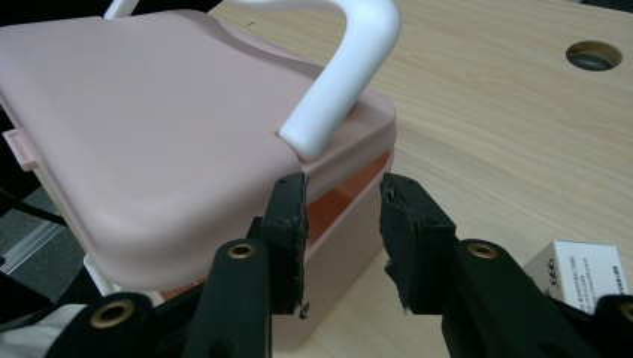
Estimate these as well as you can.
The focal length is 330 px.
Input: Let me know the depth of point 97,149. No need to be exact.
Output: 5 inches
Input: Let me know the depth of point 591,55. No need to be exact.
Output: 14 inches
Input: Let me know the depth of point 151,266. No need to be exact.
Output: 4 inches
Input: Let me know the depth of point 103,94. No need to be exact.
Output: 7 inches
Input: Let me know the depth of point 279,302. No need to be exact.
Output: 3 inches
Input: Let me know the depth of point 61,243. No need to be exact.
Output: 46 inches
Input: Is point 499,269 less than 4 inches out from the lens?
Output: yes
